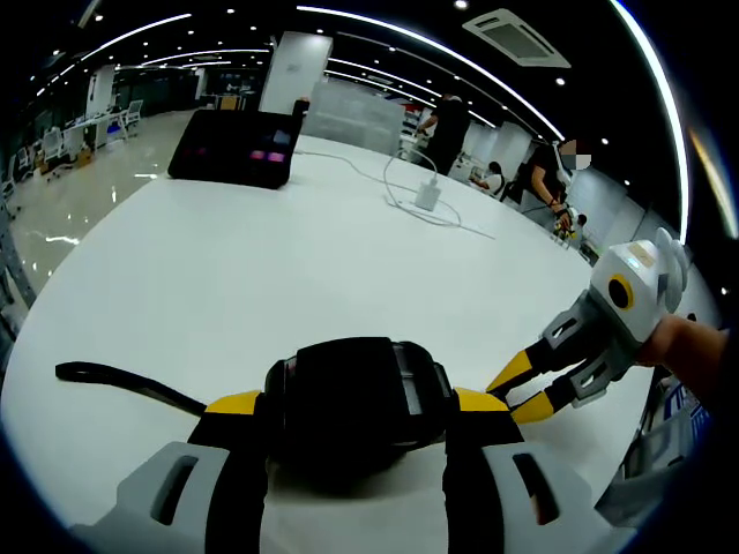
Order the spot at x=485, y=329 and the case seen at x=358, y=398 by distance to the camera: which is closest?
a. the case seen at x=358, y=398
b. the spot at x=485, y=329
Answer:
a. the case seen at x=358, y=398
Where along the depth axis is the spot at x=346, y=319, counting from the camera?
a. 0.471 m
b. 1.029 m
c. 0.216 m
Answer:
c. 0.216 m
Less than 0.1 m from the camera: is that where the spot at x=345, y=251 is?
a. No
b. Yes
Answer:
a. No
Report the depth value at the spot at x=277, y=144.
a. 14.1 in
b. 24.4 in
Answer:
a. 14.1 in
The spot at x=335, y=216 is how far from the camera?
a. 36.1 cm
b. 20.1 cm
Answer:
a. 36.1 cm
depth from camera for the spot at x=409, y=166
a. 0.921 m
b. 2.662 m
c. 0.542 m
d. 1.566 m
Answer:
a. 0.921 m
